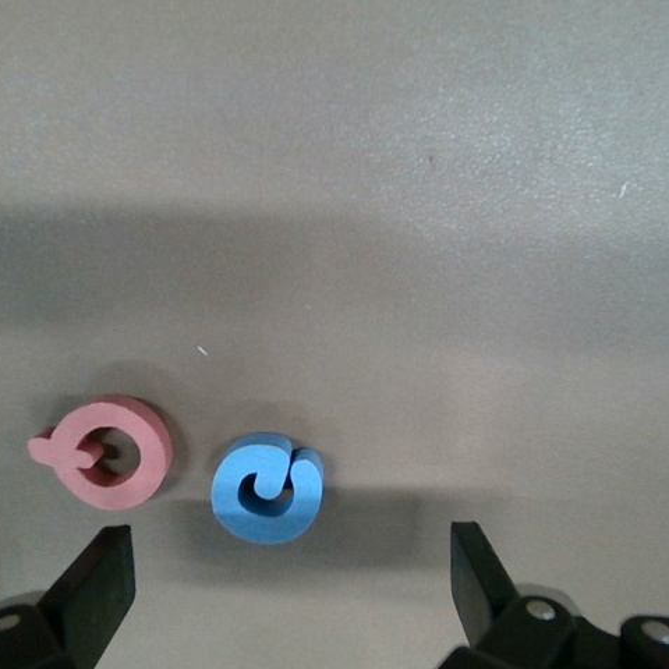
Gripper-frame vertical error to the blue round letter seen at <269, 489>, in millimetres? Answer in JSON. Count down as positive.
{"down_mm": -19}
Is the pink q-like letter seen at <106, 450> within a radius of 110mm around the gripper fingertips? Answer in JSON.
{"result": true}
